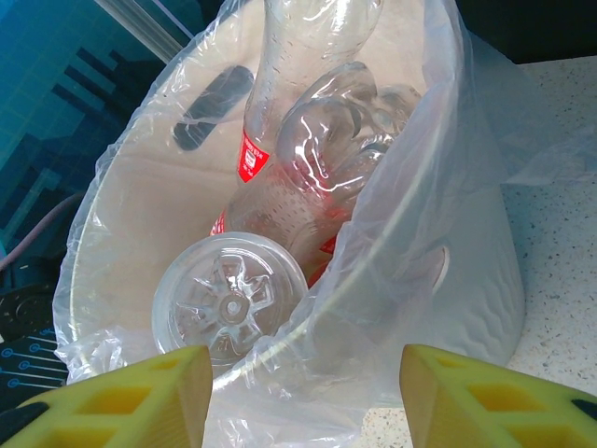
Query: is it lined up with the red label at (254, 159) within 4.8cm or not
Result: yes
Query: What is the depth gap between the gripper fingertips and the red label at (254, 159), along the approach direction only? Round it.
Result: ~0.19m
